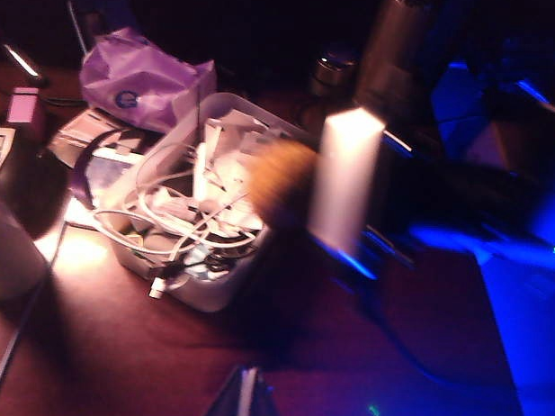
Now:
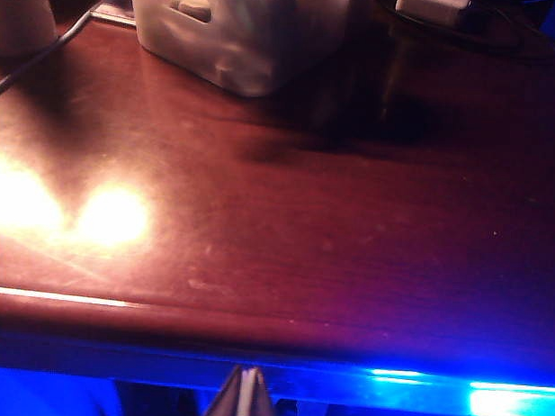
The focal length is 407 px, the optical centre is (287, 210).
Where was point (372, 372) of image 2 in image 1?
out of view
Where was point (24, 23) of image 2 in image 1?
[19, 279]
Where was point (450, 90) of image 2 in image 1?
hidden
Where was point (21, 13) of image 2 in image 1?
[16, 275]
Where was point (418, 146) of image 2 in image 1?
[337, 348]
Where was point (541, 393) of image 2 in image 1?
out of view
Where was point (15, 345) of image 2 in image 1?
out of view
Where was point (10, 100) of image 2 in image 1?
[24, 358]
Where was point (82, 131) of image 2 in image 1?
[89, 385]
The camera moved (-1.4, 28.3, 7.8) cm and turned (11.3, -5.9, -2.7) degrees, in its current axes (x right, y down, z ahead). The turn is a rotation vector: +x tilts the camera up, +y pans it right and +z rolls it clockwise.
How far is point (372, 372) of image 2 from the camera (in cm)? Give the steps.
In image 1: out of view, so can't triangulate
Depth by eye ≈ 19.9 cm
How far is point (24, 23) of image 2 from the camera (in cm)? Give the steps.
In image 1: (19, 279)
Lens distortion: small
With the camera's turn undone = (19, 279) rotated by (-11.3, 5.9, 2.7) degrees = (59, 347)
Disparity in y = 347 - 23 = 324 px
Pixels from centre = 347 - 210 = 137 px
Depth = (focal length × move down - pixels from centre × move ahead) / disparity = (407 × 28.3 - 137 × 7.8) / 324 = (11518.1 - 1068.6) / 324 = 10449.5 / 324 = 32.3 cm
